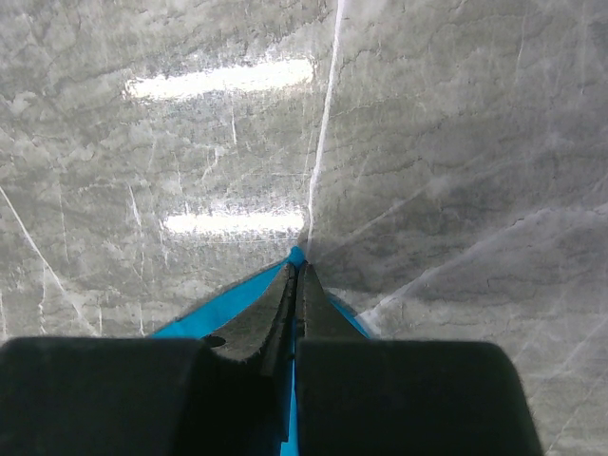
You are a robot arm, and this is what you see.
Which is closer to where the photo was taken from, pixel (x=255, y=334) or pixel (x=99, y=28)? pixel (x=255, y=334)
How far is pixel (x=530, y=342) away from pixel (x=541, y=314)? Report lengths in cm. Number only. 1.3
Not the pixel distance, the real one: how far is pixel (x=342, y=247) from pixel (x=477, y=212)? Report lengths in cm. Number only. 4.9
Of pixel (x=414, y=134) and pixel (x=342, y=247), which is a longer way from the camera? pixel (x=342, y=247)
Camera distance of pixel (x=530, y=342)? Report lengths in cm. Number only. 14.2
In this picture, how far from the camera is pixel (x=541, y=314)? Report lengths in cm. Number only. 13.7
